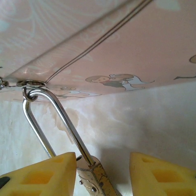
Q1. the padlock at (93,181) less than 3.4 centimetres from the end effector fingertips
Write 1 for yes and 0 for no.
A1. 1

